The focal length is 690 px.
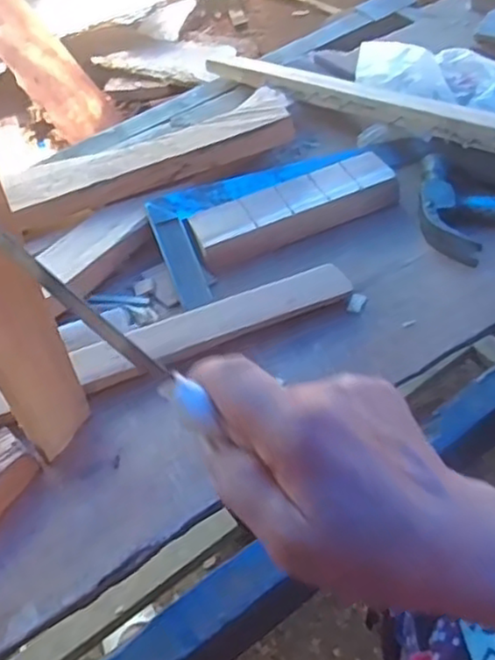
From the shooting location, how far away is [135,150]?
652 mm

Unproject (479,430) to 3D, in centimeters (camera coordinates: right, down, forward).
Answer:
(41.6, 17.7, 126.2)

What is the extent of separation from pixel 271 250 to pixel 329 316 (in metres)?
0.095

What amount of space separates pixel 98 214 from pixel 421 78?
373 millimetres

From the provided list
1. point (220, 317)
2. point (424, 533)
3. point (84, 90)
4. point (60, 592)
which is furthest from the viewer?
point (84, 90)

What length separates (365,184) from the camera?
25.14 inches

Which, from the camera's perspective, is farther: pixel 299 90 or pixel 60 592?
pixel 299 90

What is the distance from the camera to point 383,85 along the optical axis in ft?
2.410

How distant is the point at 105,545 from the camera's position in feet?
1.607

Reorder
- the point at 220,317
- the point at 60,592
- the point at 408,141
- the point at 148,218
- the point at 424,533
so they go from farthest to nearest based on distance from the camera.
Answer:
the point at 408,141, the point at 148,218, the point at 220,317, the point at 60,592, the point at 424,533

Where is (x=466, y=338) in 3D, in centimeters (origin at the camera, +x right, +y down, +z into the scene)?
(18.4, 0.6, 58.2)

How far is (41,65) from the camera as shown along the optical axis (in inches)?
70.42

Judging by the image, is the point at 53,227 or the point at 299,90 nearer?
the point at 53,227

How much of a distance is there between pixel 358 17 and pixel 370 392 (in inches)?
31.74

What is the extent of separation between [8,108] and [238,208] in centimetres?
142.2

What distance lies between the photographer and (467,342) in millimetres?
582

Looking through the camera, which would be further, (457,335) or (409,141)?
(409,141)

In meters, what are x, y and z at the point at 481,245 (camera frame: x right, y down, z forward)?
(0.207, -0.075, 0.603)

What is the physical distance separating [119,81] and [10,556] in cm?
168.3

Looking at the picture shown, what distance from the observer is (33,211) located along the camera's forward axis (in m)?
0.638

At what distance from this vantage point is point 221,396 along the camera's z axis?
26.5cm

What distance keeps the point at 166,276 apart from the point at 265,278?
90 millimetres

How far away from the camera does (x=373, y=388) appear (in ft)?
0.899
